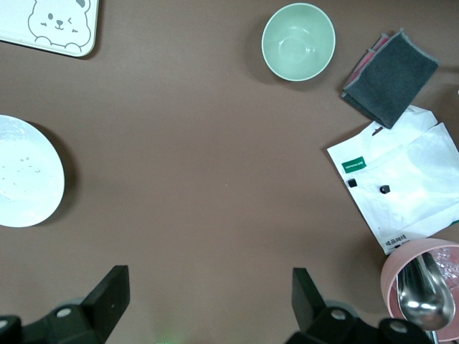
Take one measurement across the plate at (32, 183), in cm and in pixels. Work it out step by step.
Physical size ≈ 20.0 cm
Opposite edges: (32, 126), (32, 225)
Apparent size = 225 - 126 = 99 px
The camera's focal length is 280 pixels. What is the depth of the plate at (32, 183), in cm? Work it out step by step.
Depth = focal length · physical size / apparent size = 280 · 20.0 / 99 = 56.6 cm
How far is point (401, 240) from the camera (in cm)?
57.1
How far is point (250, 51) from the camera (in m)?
0.508
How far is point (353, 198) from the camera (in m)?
0.561
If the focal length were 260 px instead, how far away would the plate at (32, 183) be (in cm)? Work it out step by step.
Depth = focal length · physical size / apparent size = 260 · 20.0 / 99 = 52.5 cm
